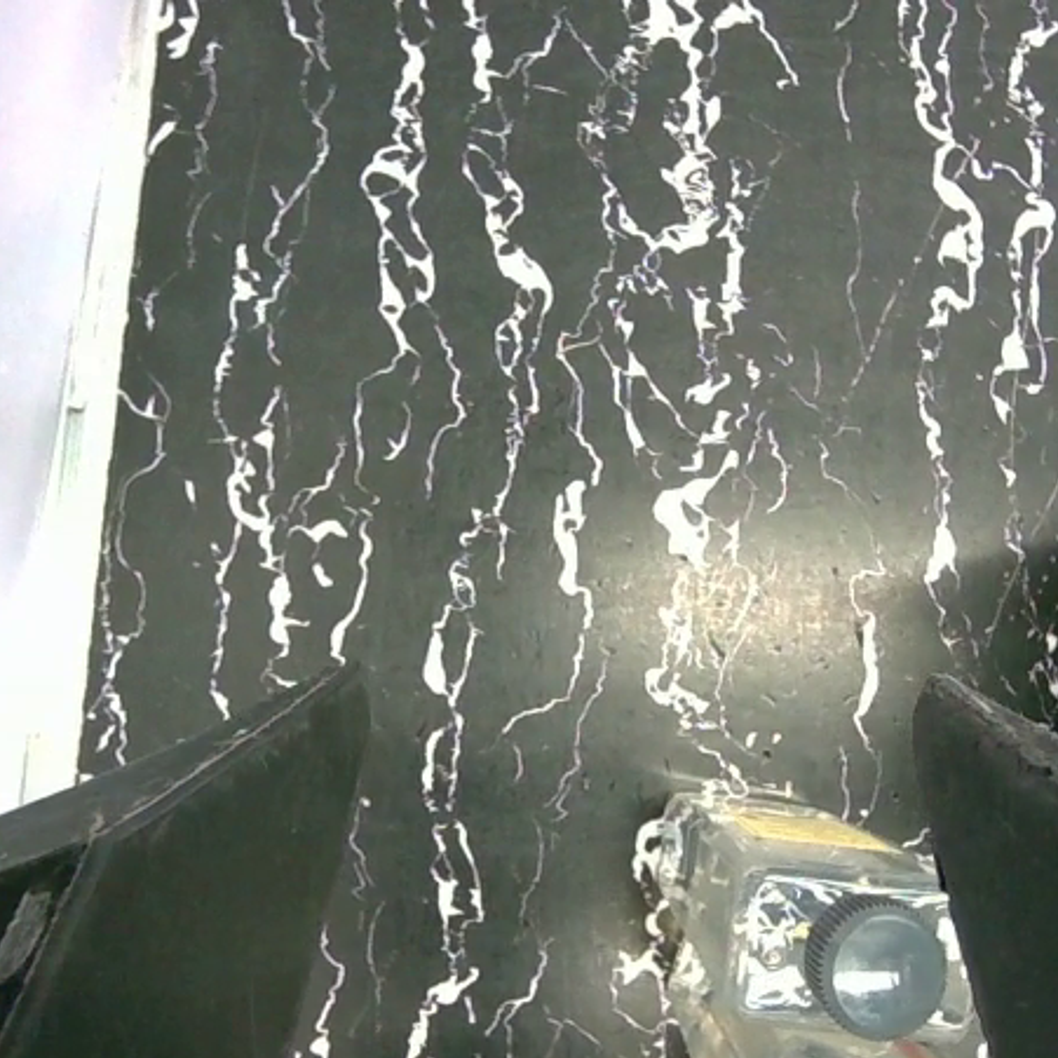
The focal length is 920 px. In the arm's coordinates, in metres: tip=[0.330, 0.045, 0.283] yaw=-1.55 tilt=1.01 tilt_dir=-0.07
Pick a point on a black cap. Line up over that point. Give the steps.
Black cap: at (876, 962)
Going straight down, the gripper lands at: (560, 690)
Error right in the image: about 0.074 m
Error up in the image: about -0.070 m
Image right, in the arm's axes = (cos(yaw), sin(yaw)) = (cos(-1.55), sin(-1.55)) = (0.021, -1.000)
Image up, in the arm's axes = (-sin(yaw), cos(yaw)) = (1.000, 0.021)
Move = error right * image right + error up * image up = 0.074 * (0.021, -1.000) + (-0.070) * (1.000, 0.021) = (-0.068, -0.075) m
New position = tip + move = (0.330, 0.045) + (-0.068, -0.075) = (0.262, -0.030) m
Distance to move = sqrt((-0.068)^2 + (-0.075)^2) = 0.101 m
Lined up already (within 0.02 m)? 0.101 >= 0.02, so no
